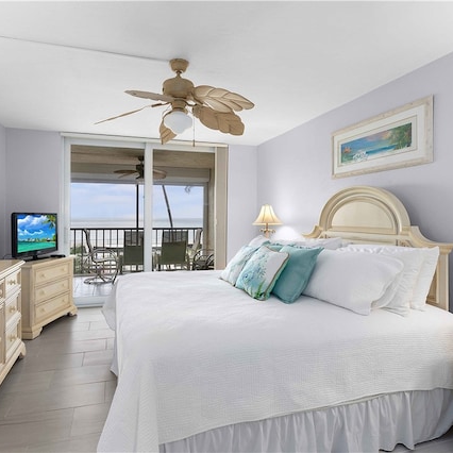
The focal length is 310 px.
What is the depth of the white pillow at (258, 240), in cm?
308.4
